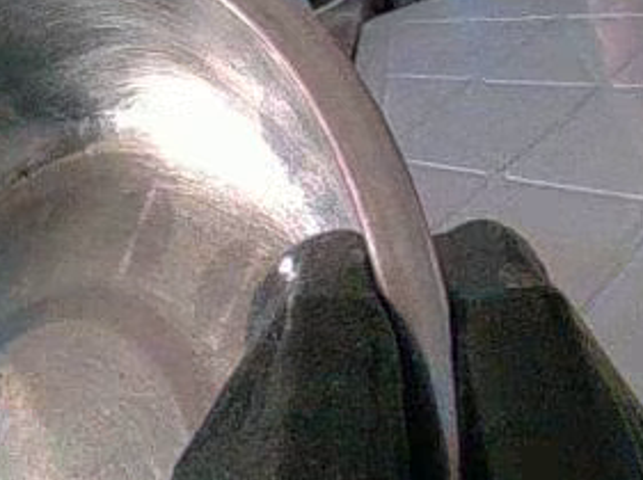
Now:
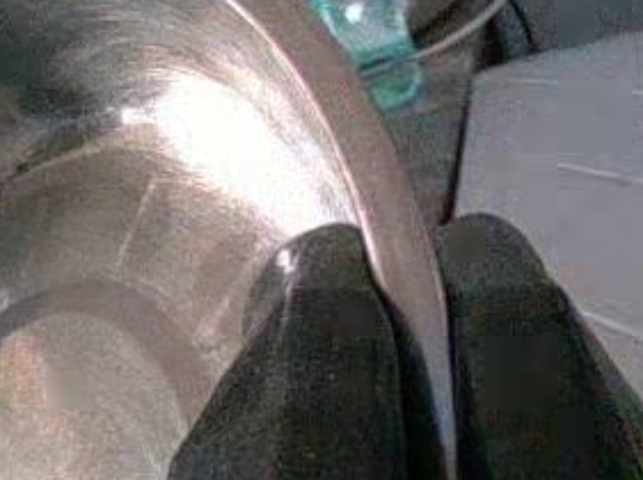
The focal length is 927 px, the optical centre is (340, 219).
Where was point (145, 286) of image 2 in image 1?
moved
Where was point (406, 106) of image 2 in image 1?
hidden
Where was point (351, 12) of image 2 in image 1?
out of view
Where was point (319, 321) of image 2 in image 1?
on the gripper
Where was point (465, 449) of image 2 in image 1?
on the gripper
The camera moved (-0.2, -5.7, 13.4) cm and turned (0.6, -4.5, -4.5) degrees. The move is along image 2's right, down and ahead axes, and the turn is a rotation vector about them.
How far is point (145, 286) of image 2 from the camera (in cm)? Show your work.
In image 1: it moved, so can't triangulate
Depth by eye ≈ 14.6 cm
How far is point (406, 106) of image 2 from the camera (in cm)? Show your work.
In image 1: hidden, so can't triangulate
Depth by eye ≈ 69.6 cm
